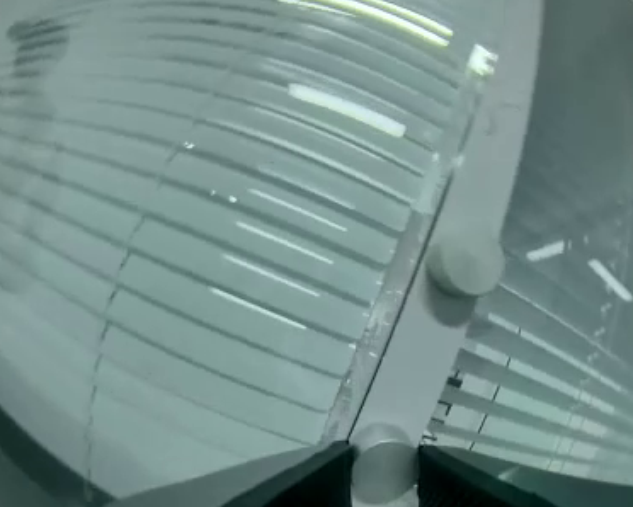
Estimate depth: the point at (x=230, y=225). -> 14.3 cm.
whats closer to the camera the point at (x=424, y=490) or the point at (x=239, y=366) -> The point at (x=424, y=490).
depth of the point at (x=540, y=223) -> 13.9 cm.
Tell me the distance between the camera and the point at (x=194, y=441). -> 11.7 cm.
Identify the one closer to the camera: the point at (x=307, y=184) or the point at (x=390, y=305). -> The point at (x=390, y=305).
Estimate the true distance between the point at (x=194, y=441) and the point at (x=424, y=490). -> 12.3 cm.
